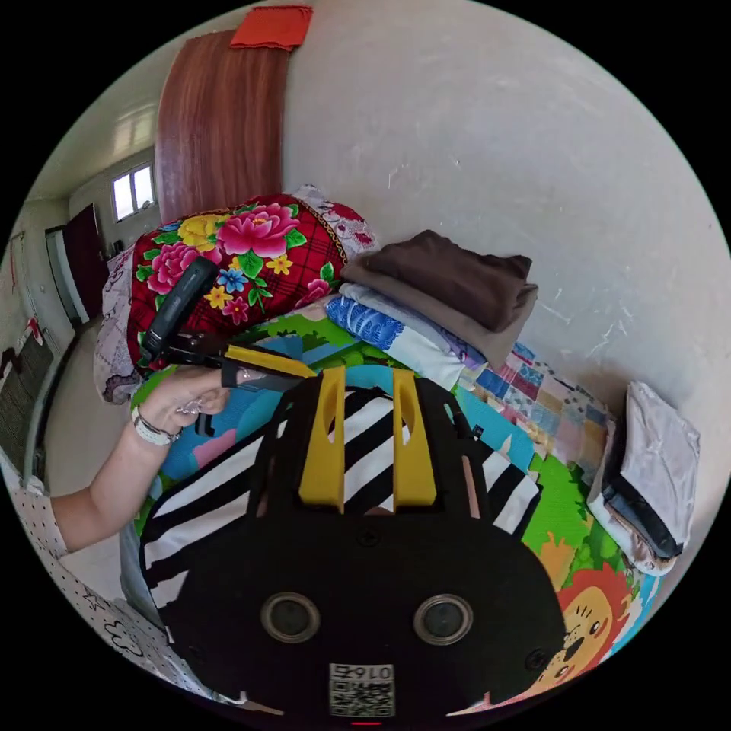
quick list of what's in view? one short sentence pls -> A gripper, a person's arm with a watch, folded clothes, a red floral bundle, a striped cloth and a cartoon-print mat.
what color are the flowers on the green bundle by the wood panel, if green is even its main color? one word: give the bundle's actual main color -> Red
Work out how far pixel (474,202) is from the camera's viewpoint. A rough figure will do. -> Pixel (474,202) sits 0.47 m from the camera.
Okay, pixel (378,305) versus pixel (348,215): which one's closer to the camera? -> Looking at pixel (378,305) and pixel (348,215), the camera sits closer to pixel (378,305).
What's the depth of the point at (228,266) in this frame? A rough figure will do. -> From the lens, the point at (228,266) is about 0.51 m away.
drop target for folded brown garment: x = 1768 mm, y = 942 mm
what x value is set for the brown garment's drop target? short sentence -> The drop target's x value is 1768 mm.
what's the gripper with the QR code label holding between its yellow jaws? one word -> Nothing
